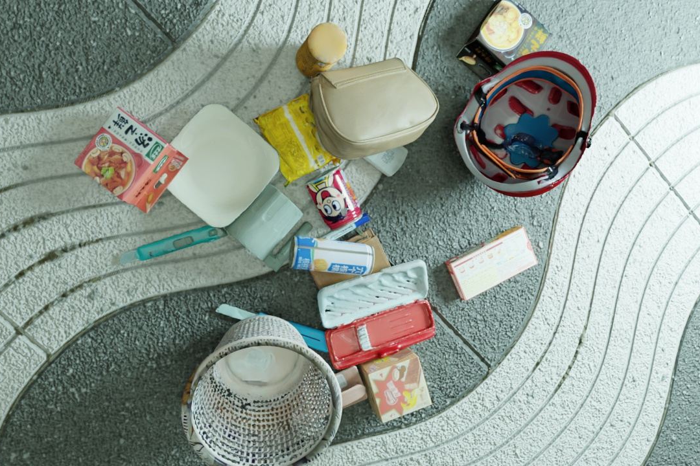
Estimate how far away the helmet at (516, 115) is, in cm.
99.8
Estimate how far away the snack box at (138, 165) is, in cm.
92.1
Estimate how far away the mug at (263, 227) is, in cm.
98.1
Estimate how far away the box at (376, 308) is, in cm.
102.9
